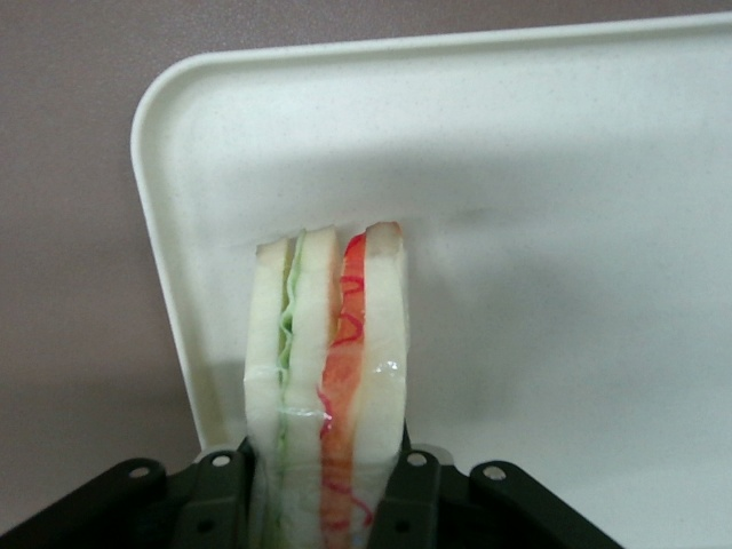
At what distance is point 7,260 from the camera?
17.8cm

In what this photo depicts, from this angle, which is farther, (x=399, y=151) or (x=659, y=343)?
(x=659, y=343)

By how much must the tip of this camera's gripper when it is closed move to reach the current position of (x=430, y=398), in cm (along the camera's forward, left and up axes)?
(3.5, -4.0, 0.0)

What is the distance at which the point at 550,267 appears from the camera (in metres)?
0.18

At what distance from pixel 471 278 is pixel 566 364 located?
60mm

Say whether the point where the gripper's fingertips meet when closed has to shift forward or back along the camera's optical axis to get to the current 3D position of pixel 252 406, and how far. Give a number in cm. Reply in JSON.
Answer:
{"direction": "back", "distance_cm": 3.9}

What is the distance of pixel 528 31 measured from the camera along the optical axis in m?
0.15

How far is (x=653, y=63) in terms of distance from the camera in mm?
156

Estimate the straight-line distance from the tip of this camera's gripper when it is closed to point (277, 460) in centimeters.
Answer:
4.5

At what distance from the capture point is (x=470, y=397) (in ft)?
0.65

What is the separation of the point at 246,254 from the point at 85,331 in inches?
3.19

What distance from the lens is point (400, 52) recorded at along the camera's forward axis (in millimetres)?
151

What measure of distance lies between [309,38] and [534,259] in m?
0.12

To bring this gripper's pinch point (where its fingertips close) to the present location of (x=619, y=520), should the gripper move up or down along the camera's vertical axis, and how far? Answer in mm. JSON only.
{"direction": "down", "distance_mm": 70}

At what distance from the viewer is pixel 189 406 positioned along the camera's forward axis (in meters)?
0.20

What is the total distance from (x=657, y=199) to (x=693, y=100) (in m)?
0.04

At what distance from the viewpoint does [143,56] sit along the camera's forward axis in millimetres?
155

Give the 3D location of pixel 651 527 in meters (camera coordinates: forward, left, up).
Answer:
(0.226, -0.144, -0.126)

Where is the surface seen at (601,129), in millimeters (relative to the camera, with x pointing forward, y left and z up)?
(163, -86, 56)

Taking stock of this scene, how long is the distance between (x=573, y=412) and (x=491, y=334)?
5.8 centimetres

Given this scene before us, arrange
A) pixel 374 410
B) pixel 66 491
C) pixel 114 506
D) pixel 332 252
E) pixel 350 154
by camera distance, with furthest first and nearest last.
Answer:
pixel 66 491, pixel 350 154, pixel 332 252, pixel 374 410, pixel 114 506

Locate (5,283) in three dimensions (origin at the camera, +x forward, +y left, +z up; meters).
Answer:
(0.181, 0.150, -0.001)

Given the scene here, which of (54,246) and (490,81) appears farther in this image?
(54,246)

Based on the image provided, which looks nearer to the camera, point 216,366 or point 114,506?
point 114,506

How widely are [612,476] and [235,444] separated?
18.2 cm

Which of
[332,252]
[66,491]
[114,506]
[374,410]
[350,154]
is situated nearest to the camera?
[114,506]

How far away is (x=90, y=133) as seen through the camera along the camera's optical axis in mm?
163
